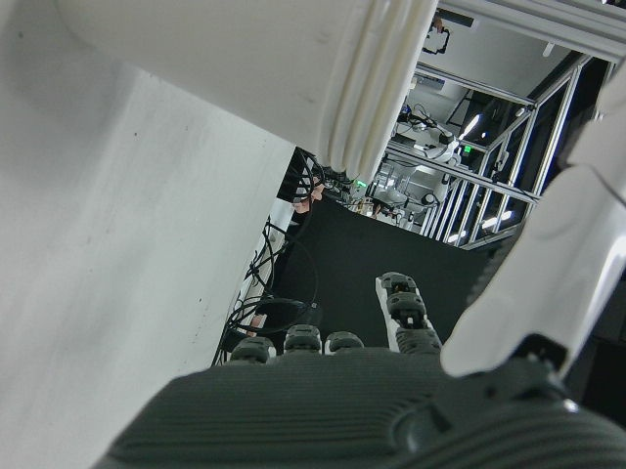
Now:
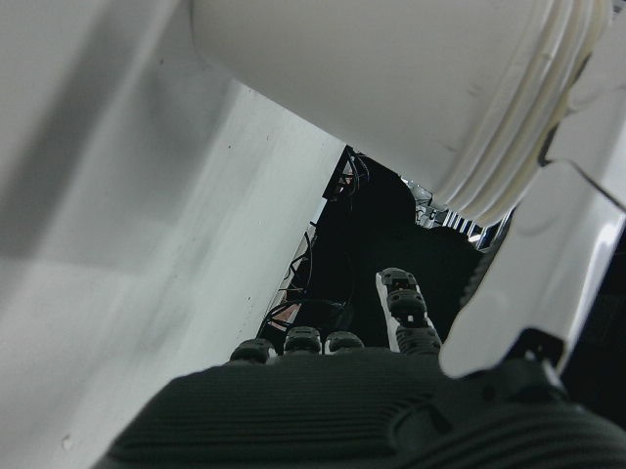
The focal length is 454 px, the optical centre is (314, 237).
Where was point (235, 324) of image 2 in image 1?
[186, 327]
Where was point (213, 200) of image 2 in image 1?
[126, 191]
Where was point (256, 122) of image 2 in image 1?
[167, 110]
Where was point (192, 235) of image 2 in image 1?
[104, 227]
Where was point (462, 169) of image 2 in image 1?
[325, 120]
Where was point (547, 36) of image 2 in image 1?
out of view
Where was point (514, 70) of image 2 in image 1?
[355, 13]
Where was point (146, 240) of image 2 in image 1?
[40, 229]
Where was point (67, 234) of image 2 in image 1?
out of view
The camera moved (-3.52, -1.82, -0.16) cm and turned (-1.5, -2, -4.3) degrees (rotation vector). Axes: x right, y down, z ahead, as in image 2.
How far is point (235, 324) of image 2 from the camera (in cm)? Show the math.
In image 1: (186, 327)
Lens distortion: small
Without the rotation = (186, 327) rotated by (1.5, 2, 4.3) degrees = (198, 305)
Shift in x = 198 - 235 = -37 px
Pixels from centre = 198 - 314 = -116 px
Depth = (focal length * move right - pixels from centre * move ahead) / shift = (454 * (-3.52) - (-116) * (-0.16)) / (-37) = (-1598.08 - 18.56) / (-37) = -1616.64 / (-37) = 43.7 cm
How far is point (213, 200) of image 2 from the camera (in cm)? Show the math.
In image 1: (126, 191)
Lens distortion: small
Without the rotation = (126, 191) rotated by (1.5, 2, 4.3) degrees = (148, 166)
Shift in x = 148 - 213 = -65 px
Pixels from centre = 148 - 314 = -166 px
Depth = (focal length * move right - pixels from centre * move ahead) / shift = (454 * (-3.52) - (-166) * (-0.16)) / (-65) = (-1598.08 - 26.56) / (-65) = -1624.64 / (-65) = 25.0 cm
